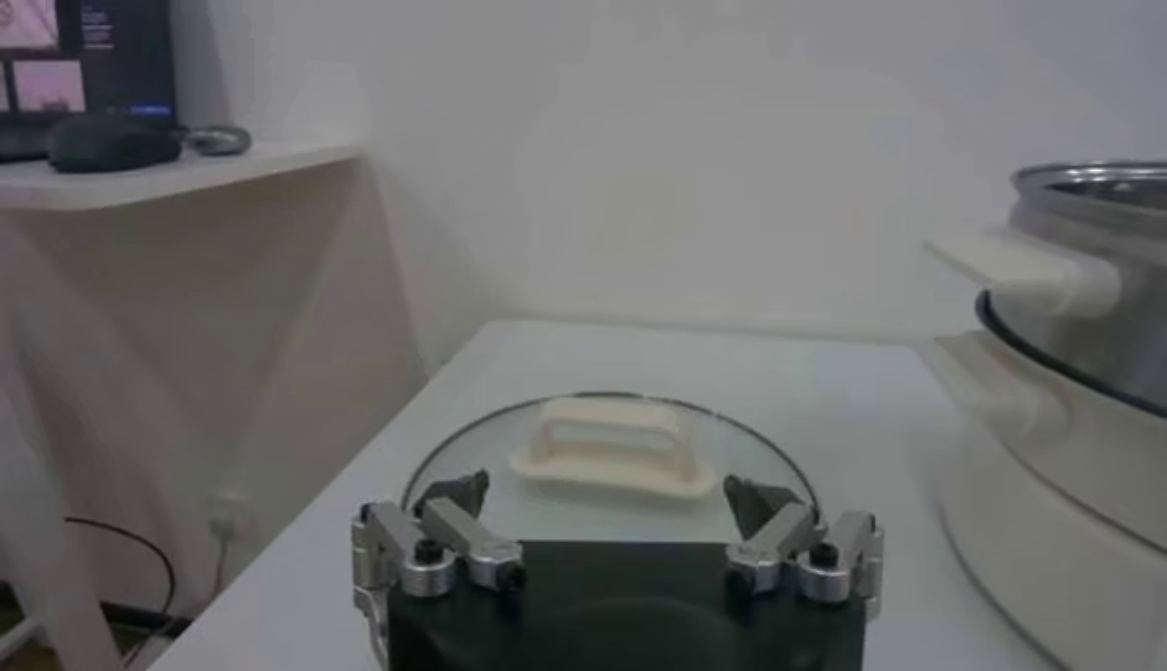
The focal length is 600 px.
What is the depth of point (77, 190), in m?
0.417
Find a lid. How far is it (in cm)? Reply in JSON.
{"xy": [609, 464], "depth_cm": 39.1}
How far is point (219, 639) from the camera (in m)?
0.313
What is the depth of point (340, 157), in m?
0.678
